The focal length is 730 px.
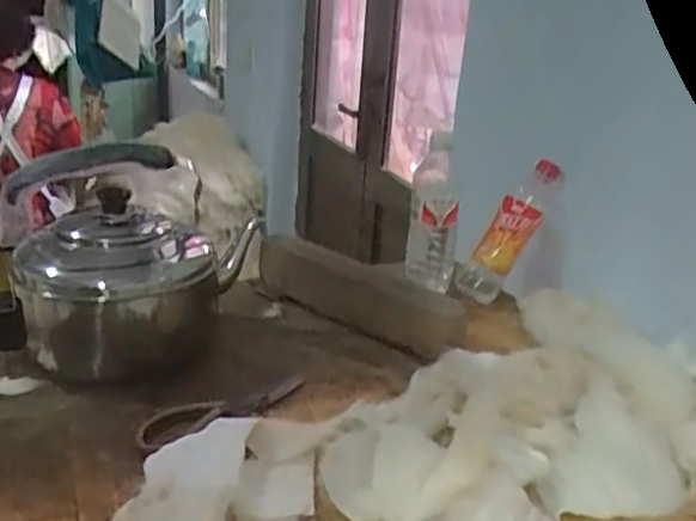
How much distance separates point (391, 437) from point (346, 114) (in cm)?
192.2

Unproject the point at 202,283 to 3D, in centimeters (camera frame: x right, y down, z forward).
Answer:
(-16.0, 2.6, 80.6)

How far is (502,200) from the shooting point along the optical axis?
1042mm

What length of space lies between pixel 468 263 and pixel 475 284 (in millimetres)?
32

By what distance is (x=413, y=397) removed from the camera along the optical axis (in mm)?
699

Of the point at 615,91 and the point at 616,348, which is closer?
the point at 616,348

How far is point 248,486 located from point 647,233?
27.17 inches

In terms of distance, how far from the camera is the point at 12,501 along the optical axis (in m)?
0.598

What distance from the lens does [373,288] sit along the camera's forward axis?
2.827ft

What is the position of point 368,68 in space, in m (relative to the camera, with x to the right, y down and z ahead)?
(0.070, -0.643, 2.449)

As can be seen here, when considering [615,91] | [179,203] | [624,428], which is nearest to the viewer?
[624,428]

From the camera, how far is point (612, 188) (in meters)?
1.028

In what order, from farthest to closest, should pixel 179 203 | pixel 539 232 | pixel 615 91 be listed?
pixel 179 203 → pixel 539 232 → pixel 615 91

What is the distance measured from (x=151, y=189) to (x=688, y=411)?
2.071 metres

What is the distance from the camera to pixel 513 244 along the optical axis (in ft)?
3.354

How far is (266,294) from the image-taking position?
38.89 inches

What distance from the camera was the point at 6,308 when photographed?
777 millimetres

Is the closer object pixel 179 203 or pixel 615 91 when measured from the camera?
pixel 615 91

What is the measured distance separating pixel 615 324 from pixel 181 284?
488 mm

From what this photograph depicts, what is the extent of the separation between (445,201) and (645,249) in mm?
287

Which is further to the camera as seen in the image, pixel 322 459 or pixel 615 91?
pixel 615 91

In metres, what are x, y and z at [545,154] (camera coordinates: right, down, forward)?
(0.277, -0.148, 1.025)

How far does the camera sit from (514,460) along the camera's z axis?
0.629 meters
